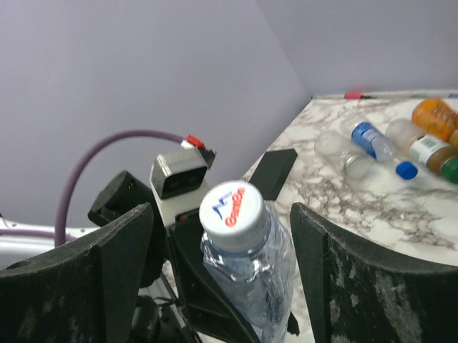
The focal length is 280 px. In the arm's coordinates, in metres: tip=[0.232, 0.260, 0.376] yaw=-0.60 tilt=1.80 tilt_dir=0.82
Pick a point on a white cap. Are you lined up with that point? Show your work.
White cap: at (232, 211)
Spot straight below the gripper: below the image
Gap right in the image ≈ 0.006 m
Gap up in the image ≈ -0.002 m
Image right, in the arm's axes = (cos(yaw), sin(yaw)) = (cos(-0.60), sin(-0.60)) = (0.825, -0.565)
Image up, in the arm's axes = (-sin(yaw), cos(yaw)) = (0.565, 0.825)
Move = gap right · image right + gap up · image up = 0.006 · (0.825, -0.565) + (-0.002) · (0.565, 0.825) = (0.004, -0.005) m
Target = tip + move = (0.232, 0.260) + (0.004, -0.005) = (0.236, 0.255) m
Distance to move = √(0.004² + (-0.005)²) = 0.006 m
Lined up (within 0.02 m)? 0.006 < 0.02, so yes
